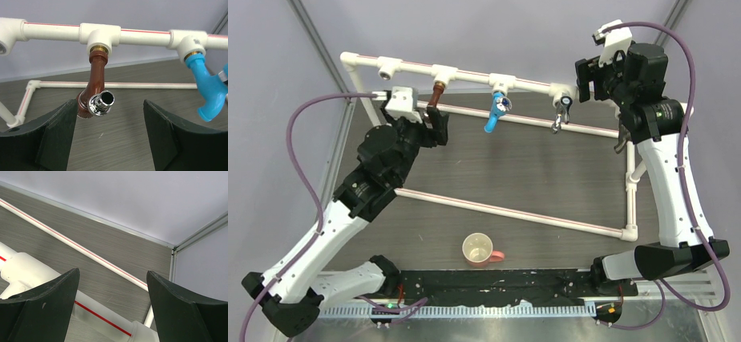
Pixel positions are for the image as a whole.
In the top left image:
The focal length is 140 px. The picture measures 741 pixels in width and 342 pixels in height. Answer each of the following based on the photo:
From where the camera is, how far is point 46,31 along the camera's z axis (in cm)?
22.2

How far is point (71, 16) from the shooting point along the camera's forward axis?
0.528 m

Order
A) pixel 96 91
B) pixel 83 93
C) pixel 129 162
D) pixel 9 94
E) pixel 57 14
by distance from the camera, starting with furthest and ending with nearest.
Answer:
1. pixel 9 94
2. pixel 57 14
3. pixel 129 162
4. pixel 83 93
5. pixel 96 91

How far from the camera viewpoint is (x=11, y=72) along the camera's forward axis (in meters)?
0.632

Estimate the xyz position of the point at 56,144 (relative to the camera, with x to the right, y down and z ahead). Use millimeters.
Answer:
(-37, 38, 91)

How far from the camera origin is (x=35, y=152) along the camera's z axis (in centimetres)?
6.7

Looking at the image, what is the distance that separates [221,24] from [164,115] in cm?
89.0

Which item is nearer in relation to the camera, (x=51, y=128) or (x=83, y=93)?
(x=51, y=128)

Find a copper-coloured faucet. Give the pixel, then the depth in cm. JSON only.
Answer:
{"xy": [96, 71], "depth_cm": 18.7}

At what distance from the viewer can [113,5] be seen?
537 mm

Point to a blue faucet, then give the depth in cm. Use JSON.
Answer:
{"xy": [208, 90], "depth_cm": 18.8}

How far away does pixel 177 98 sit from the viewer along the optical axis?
0.657m

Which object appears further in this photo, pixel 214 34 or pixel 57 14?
pixel 214 34

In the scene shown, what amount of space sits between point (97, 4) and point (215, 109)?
50.7 centimetres

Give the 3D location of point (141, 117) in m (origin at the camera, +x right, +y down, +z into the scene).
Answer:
(0.111, 0.130, 0.576)

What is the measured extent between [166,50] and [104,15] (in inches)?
16.62

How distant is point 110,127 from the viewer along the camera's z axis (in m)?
0.539

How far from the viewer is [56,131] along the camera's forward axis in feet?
0.301

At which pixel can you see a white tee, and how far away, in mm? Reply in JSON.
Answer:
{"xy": [99, 35], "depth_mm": 216}

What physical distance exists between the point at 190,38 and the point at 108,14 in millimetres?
411
